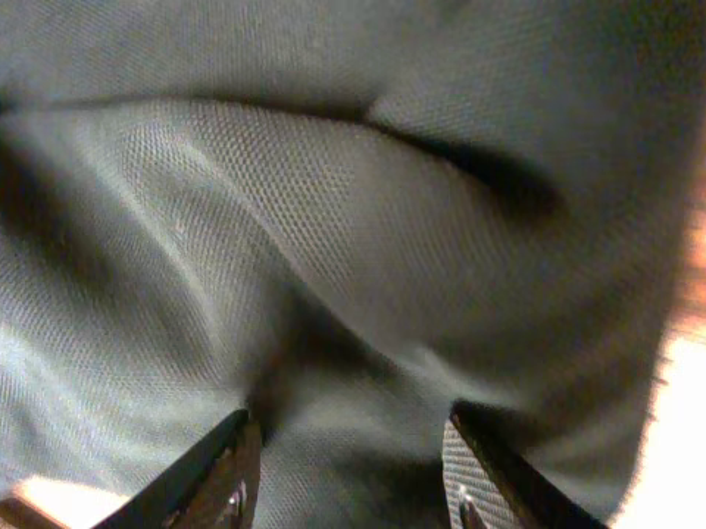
> how far should the hand go to the side and up or down to be in front of the black cloth at (x=311, y=210)
Roughly is fine.
left by 1 cm, up by 5 cm
> What's the z-distance of the black cloth at (x=311, y=210) from the camera? Roughly is fine.
~8 cm
